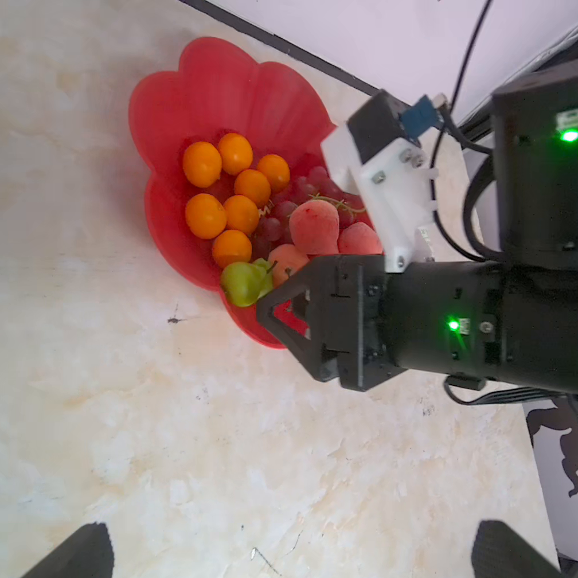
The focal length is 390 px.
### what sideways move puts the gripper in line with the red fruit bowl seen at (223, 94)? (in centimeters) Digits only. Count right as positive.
-5.2

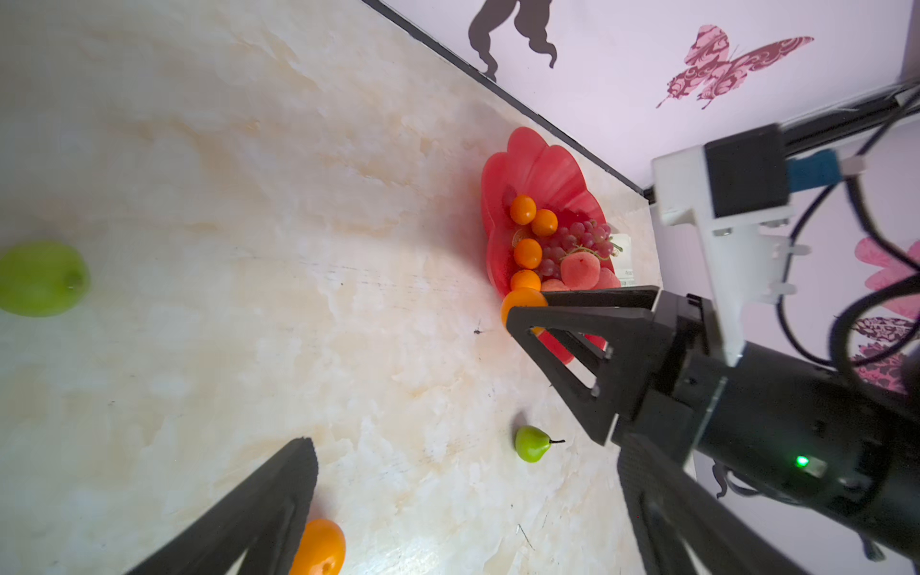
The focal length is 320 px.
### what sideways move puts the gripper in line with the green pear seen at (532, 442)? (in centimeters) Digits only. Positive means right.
6.8

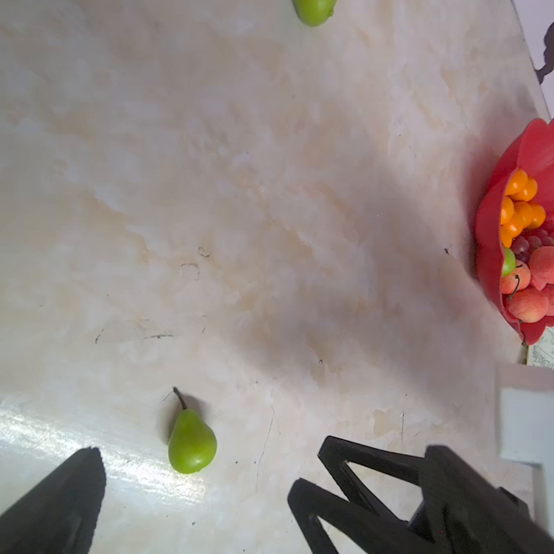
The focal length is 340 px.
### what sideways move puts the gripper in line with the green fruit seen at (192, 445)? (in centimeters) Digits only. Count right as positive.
-4.0

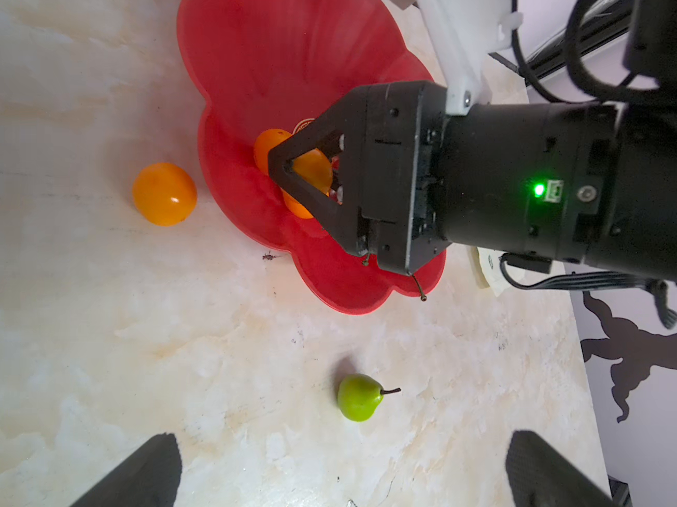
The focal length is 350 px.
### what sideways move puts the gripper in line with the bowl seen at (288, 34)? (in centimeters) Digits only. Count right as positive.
-3.5

